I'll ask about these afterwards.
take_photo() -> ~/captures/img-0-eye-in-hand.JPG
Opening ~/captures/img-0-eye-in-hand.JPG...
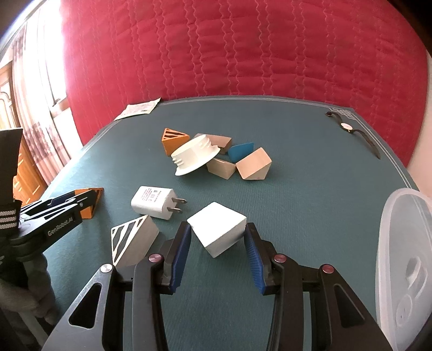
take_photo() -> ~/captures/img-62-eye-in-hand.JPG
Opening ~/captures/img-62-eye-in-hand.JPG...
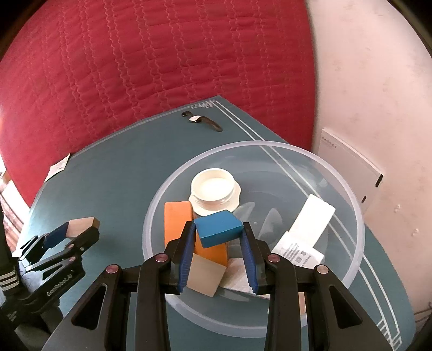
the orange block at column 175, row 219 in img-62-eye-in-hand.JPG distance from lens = 15.8 cm.
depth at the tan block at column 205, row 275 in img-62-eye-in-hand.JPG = 13.0 cm.
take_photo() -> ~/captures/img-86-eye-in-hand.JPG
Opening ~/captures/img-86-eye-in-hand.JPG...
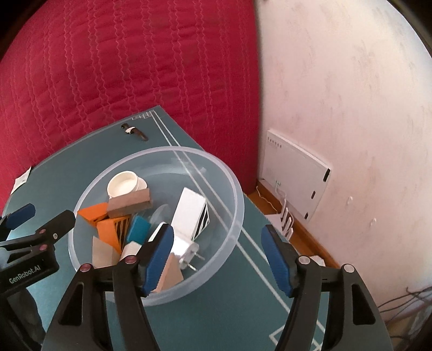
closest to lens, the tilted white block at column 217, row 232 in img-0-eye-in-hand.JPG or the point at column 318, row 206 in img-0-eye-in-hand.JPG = The tilted white block at column 217, row 232 in img-0-eye-in-hand.JPG.
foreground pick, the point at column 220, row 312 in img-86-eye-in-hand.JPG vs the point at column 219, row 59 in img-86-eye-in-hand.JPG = The point at column 220, row 312 in img-86-eye-in-hand.JPG.
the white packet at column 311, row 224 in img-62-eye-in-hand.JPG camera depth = 13.8 cm.
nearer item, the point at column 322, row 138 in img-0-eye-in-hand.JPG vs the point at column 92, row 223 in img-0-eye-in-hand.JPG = The point at column 92, row 223 in img-0-eye-in-hand.JPG.
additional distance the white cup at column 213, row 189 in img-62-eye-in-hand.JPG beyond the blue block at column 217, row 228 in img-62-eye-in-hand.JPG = 8.2 cm.
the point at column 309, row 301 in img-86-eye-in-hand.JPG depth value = 4.7 cm.
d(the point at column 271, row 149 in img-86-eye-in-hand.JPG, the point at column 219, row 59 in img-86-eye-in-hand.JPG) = 51.2 cm.
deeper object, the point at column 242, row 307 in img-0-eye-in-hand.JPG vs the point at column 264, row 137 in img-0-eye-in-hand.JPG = The point at column 264, row 137 in img-0-eye-in-hand.JPG.
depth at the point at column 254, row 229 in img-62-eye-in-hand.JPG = 17.0 cm.
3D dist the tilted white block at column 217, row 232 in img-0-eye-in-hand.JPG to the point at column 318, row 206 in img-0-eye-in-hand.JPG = 12.3 cm.
